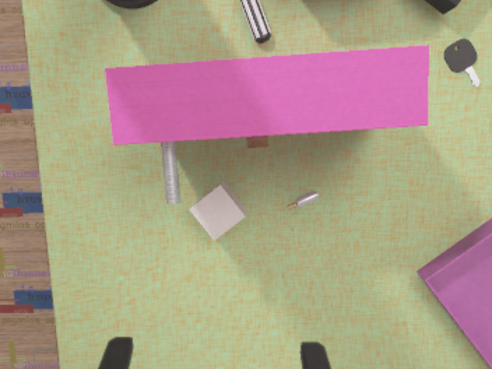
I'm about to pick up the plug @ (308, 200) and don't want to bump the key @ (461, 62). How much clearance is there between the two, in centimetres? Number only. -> 17.5
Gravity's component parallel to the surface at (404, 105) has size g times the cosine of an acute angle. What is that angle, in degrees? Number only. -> 90
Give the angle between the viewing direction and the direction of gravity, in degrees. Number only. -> 7
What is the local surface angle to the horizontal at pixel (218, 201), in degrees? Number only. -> 0
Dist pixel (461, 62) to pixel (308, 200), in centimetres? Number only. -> 19.9
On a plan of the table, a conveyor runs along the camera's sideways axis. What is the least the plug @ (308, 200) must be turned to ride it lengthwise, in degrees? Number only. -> 25
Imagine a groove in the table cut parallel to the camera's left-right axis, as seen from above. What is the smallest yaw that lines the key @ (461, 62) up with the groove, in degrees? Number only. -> 57
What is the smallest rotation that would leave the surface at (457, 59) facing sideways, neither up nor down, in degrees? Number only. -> 90
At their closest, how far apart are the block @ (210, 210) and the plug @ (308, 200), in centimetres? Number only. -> 4.2
